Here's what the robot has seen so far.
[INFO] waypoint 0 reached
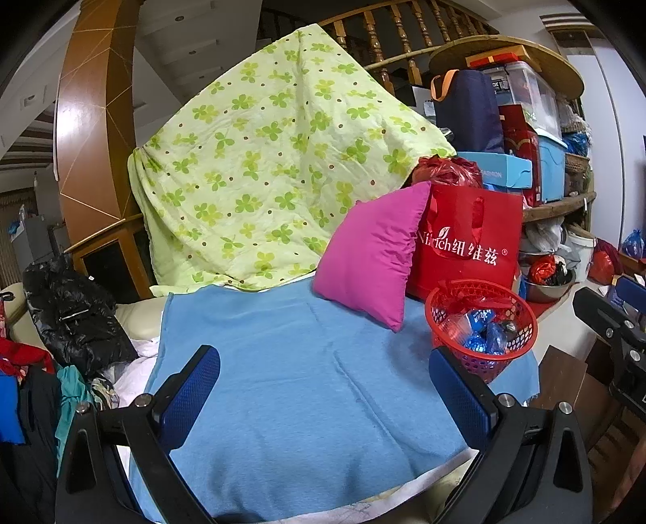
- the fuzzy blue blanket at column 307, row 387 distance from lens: 48.4 cm
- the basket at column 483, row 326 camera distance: 43.8 cm
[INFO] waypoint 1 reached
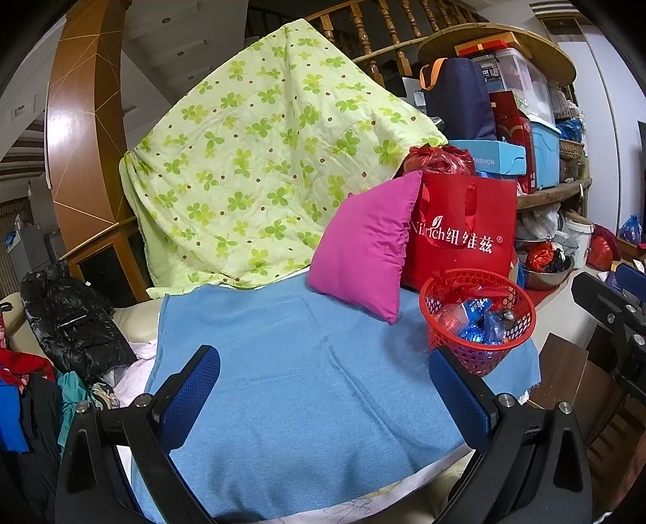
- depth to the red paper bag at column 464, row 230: 50.9 cm
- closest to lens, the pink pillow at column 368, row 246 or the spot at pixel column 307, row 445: the spot at pixel column 307, row 445
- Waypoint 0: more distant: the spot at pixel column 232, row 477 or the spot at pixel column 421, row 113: the spot at pixel column 421, row 113
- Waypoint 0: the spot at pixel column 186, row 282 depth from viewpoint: 108.6 cm
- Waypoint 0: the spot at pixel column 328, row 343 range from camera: 60.3 cm
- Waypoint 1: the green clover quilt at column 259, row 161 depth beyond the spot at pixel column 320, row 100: 23.5 cm
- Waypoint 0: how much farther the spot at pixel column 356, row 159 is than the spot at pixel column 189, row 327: 14.9 cm
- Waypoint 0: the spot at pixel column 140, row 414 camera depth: 5.5 cm
